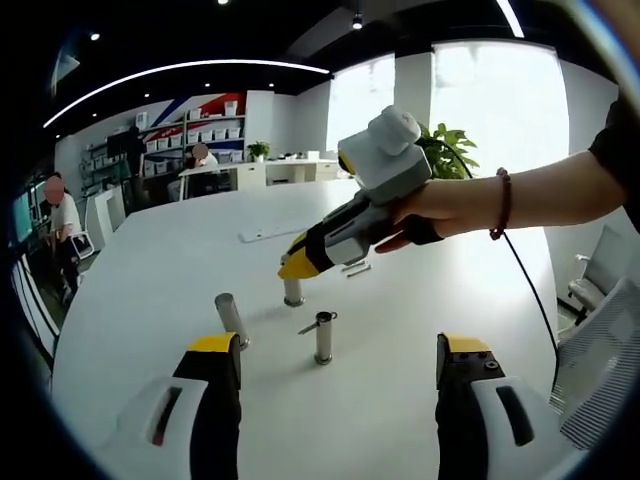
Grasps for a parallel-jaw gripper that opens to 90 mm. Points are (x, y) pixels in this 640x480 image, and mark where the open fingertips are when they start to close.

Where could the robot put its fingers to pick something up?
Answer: [[293, 347], [339, 333]]

